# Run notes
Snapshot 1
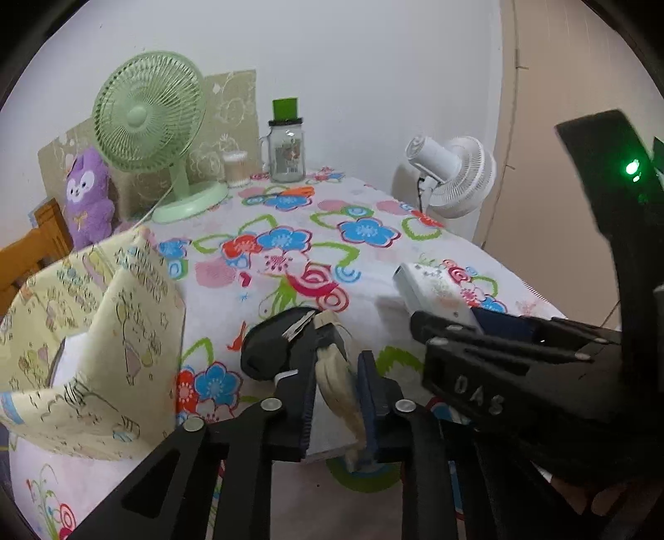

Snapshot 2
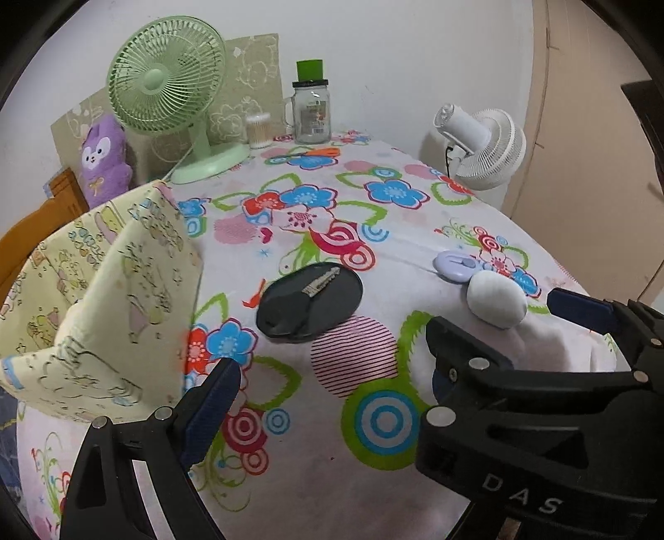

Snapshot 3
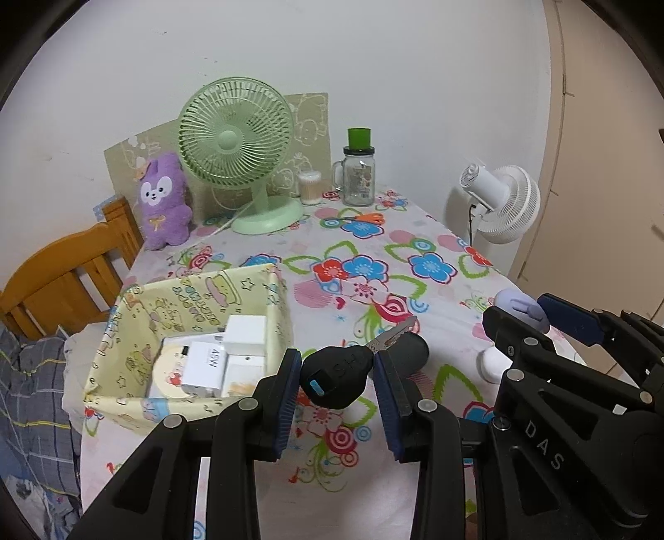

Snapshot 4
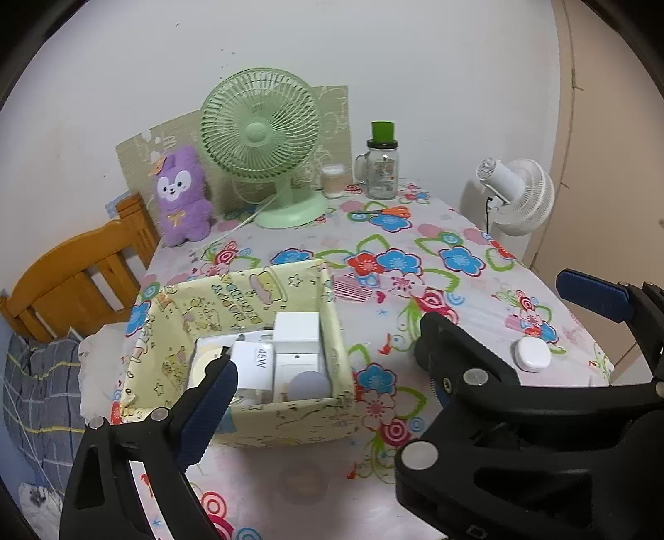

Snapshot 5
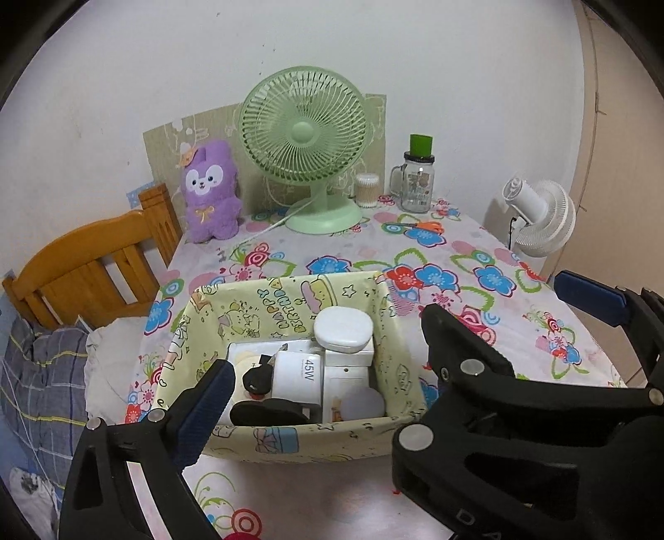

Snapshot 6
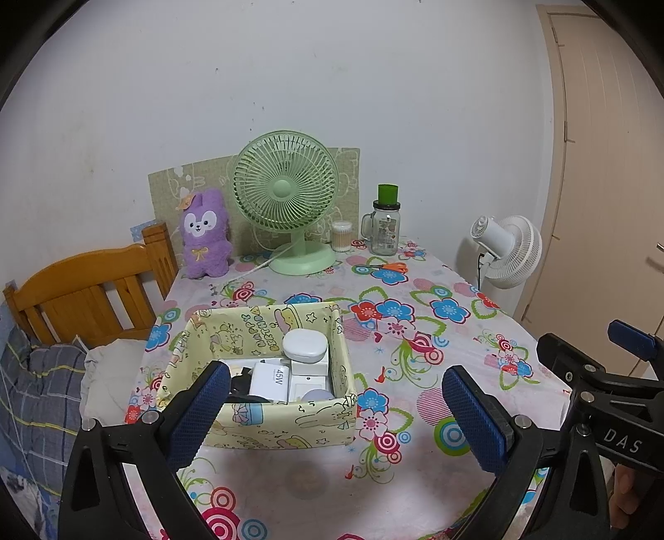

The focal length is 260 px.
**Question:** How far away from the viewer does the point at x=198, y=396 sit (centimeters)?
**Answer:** 7.9 centimeters

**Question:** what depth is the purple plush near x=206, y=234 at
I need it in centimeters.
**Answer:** 54.5 centimeters

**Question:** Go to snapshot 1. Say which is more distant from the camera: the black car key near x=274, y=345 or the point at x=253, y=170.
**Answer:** The point at x=253, y=170

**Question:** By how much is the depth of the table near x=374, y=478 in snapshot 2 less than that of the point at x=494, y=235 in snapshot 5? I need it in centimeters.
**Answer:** 76.3 centimeters

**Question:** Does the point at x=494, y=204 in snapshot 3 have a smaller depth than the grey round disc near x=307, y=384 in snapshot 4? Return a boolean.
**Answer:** False

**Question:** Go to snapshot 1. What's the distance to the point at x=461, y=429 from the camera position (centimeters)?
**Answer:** 6.5 centimeters

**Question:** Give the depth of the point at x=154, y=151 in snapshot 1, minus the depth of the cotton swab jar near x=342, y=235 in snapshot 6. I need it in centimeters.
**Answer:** -40.0 centimeters

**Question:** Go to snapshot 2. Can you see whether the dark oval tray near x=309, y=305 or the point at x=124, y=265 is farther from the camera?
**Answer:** The dark oval tray near x=309, y=305

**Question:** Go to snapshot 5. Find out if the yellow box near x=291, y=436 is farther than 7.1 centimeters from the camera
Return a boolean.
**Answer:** True

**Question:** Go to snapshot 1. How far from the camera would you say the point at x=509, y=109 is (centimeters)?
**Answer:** 70.7 centimeters

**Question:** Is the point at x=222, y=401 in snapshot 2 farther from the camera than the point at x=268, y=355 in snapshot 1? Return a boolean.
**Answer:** False

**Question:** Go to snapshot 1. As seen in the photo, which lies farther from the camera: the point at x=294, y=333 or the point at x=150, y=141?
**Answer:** The point at x=150, y=141

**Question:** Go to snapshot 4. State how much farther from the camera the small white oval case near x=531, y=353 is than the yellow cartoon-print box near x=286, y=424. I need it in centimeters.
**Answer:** 8.3 centimeters

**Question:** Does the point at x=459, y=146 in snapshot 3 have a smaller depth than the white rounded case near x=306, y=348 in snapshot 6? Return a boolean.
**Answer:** False

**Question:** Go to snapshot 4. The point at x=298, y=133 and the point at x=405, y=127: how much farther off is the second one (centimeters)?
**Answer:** 23.7 centimeters

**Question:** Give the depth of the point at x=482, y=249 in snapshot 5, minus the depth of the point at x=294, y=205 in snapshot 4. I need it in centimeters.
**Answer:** -8.2 centimeters

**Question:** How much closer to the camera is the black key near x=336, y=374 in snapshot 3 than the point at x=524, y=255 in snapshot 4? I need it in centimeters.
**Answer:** 103.8 centimeters

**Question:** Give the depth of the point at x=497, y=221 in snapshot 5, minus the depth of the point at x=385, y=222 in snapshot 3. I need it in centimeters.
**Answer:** 31.4 centimeters

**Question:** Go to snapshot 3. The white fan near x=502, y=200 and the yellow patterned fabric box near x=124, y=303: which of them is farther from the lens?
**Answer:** The white fan

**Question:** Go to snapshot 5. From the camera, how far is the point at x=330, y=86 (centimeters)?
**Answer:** 29.7 centimeters

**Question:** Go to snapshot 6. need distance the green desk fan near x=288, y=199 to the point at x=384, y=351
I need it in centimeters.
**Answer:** 32.0 centimeters

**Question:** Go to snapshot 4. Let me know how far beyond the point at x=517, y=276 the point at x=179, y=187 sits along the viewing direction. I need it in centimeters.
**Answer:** 8.9 centimeters

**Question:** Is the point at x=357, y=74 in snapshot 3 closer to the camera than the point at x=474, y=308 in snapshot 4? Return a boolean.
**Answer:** False

